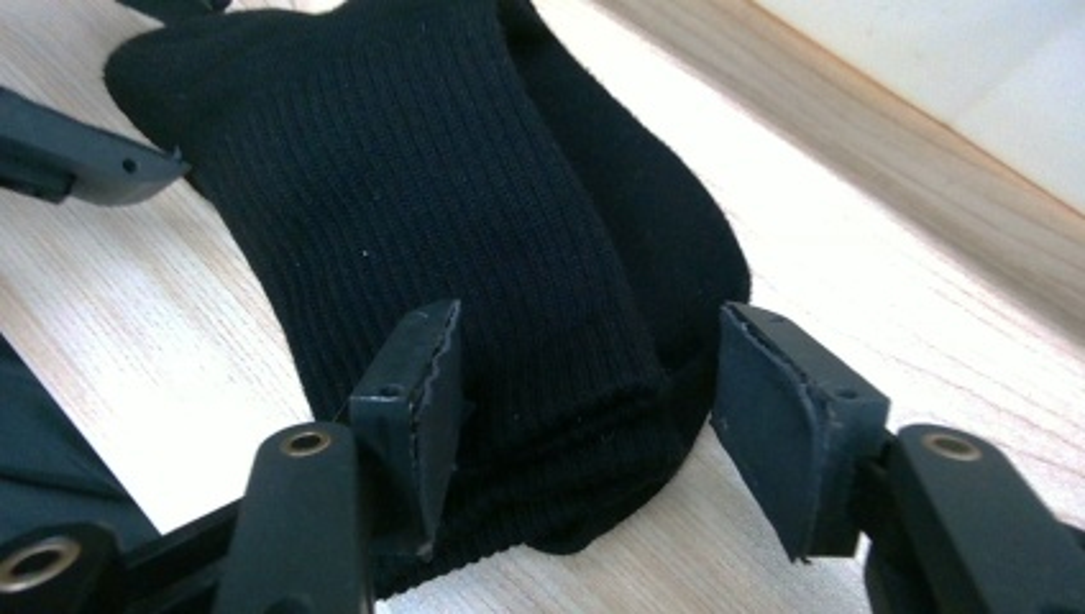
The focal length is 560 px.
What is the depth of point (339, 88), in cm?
11.1
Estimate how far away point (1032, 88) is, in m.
0.103
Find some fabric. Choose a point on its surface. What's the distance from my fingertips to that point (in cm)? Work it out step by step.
Where the fingertips would meet: at (585, 339), depth ≈ 11.2 cm
Fabric: at (400, 136), depth ≈ 10.7 cm
Forward = object depth - fingertip depth = 10.7 - 11.2 = -0.5 cm
Right of the fingertips ≈ -3.6 cm
Down from the fingertips ≈ -3.9 cm
Distance = sqrt(forward^2 + right^2 + down^2) = sqrt((-0.5)^2 + (-3.6)^2 + (-3.9)^2) = 5.3 cm
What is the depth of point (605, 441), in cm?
9.3
